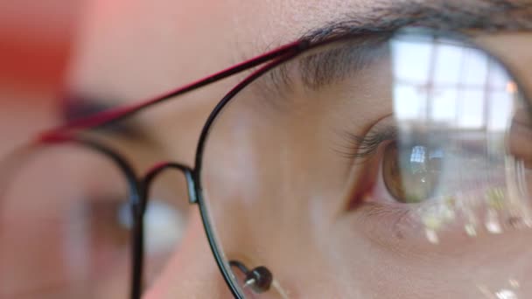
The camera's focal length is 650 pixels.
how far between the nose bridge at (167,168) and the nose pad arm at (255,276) approximately 34 mm
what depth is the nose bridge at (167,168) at approximately 137 mm
